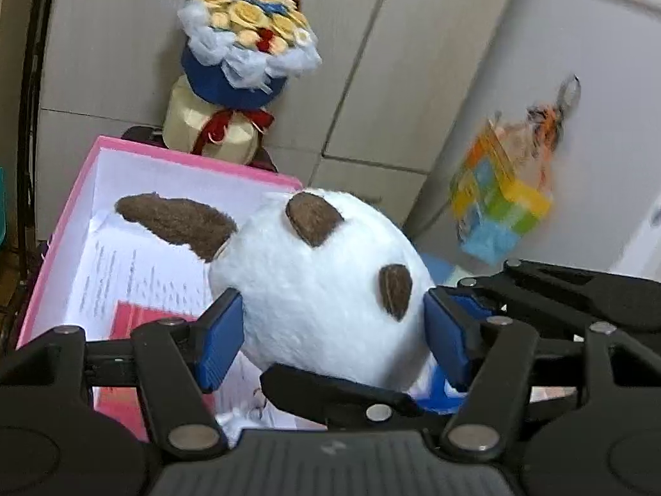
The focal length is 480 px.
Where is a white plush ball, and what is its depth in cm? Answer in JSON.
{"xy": [316, 313], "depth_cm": 13.0}
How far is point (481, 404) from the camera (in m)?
0.068
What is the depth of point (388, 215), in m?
1.405
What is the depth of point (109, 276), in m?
0.410
